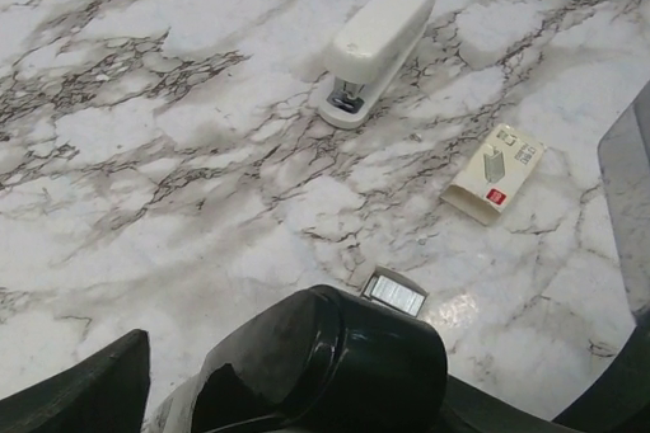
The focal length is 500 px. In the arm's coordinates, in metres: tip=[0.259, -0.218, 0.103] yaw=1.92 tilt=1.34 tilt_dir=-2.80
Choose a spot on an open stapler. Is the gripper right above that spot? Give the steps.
Open stapler: at (316, 371)
Going straight down, the gripper lands at: (260, 408)
Gap right in the image ≈ 0.009 m
Gap up in the image ≈ -0.027 m (as if seen from straight overhead; perspective puts the point's pixel above the landing spot)
Image right, in the arm's axes = (cos(yaw), sin(yaw)) = (cos(1.92), sin(1.92)) = (-0.342, 0.940)
Image up, in the arm's axes = (-sin(yaw), cos(yaw)) = (-0.940, -0.342)
Move = gap right × image right + gap up × image up = 0.009 × (-0.342, 0.940) + (-0.027) × (-0.940, -0.342) = (0.022, 0.018) m
New position = tip + move = (0.259, -0.218) + (0.022, 0.018) = (0.281, -0.200) m
Length of the move = √(0.022² + 0.018²) = 0.028 m
Lined up (within 0.02 m)? 0.028 ≥ 0.02, so no
